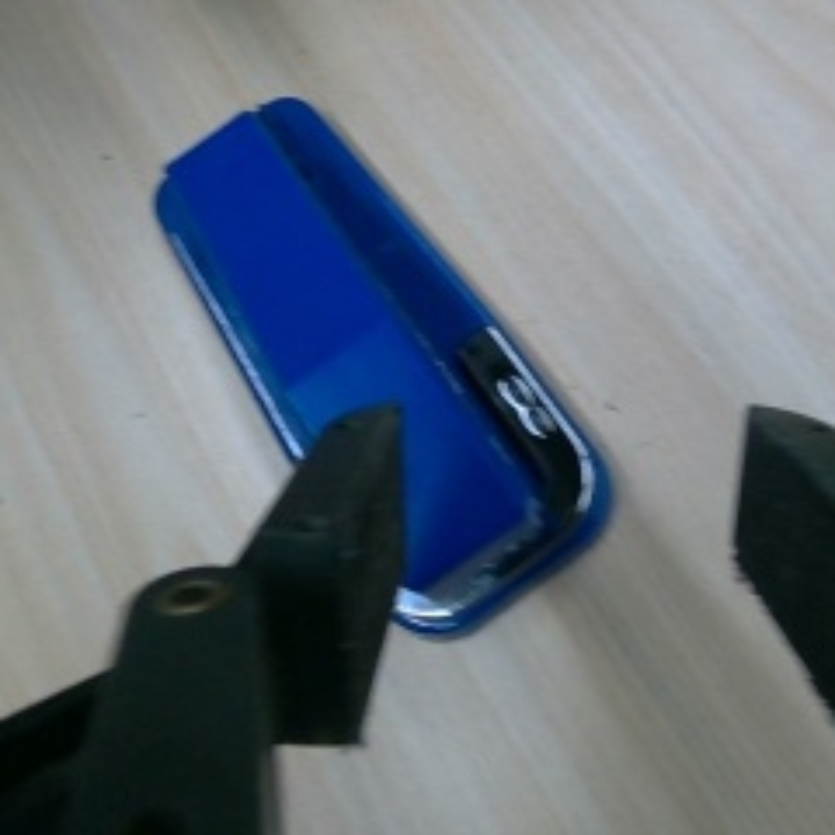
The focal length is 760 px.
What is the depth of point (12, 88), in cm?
21.3
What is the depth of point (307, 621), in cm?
7.3
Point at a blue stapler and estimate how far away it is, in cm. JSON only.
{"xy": [356, 325], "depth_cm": 16.7}
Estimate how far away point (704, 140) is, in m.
0.18
